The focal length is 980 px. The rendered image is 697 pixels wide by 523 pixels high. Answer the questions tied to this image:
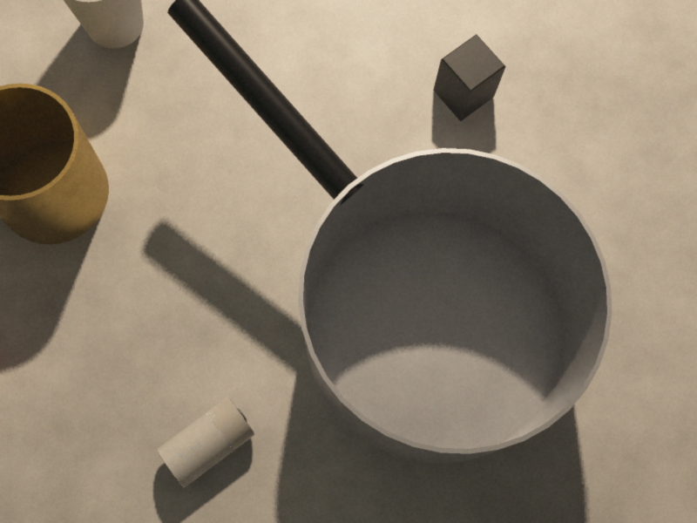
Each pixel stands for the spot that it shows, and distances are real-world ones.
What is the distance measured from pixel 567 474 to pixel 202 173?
35.6 centimetres

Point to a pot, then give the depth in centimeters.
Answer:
[434,285], 73.7 centimeters

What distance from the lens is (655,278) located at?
0.747 metres

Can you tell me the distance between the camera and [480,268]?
2.433ft

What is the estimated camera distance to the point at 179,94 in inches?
30.67

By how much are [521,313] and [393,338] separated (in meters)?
0.099

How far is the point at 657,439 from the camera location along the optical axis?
71.3cm

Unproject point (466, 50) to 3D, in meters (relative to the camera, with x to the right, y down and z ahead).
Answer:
(0.089, -0.159, 0.736)

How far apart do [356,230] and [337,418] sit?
14.0cm

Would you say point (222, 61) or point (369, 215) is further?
point (369, 215)

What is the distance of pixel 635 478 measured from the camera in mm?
705

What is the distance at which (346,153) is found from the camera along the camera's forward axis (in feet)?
2.523

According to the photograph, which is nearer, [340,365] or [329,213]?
[329,213]

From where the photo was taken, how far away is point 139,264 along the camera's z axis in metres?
0.739

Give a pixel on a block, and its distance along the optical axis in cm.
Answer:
[468, 77], 73.0 cm

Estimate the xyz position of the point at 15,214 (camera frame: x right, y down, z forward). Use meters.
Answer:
(-0.231, -0.032, 0.676)

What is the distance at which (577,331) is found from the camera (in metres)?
0.686

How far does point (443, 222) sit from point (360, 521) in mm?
231

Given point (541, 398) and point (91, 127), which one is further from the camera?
point (91, 127)

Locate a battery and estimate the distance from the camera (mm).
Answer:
[206,442], 671 mm
